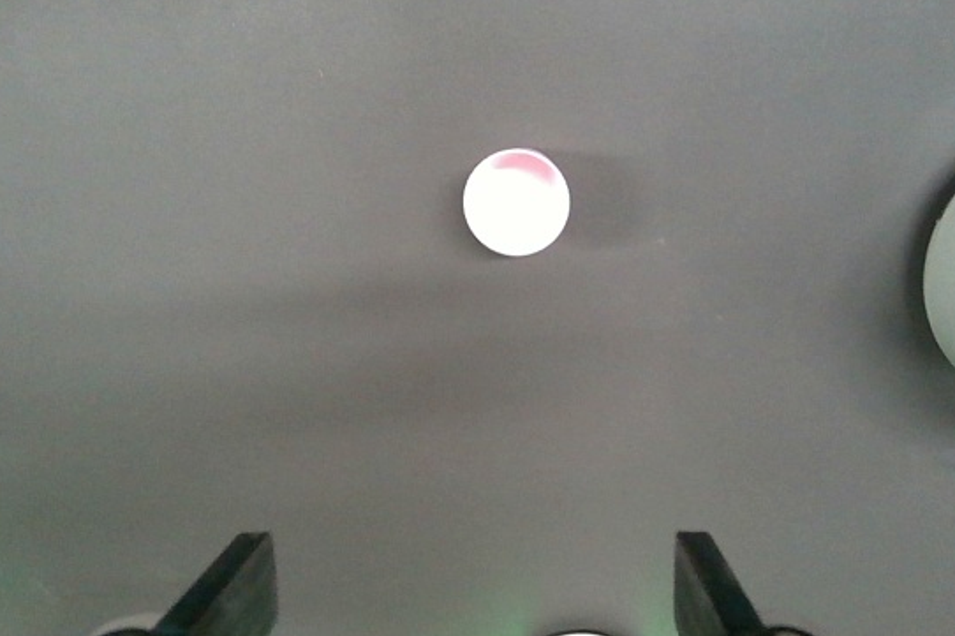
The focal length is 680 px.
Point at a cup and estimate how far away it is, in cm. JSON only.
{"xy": [517, 201], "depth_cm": 54.9}
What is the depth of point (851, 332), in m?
0.588
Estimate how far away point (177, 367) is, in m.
0.649
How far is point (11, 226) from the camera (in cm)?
61.2
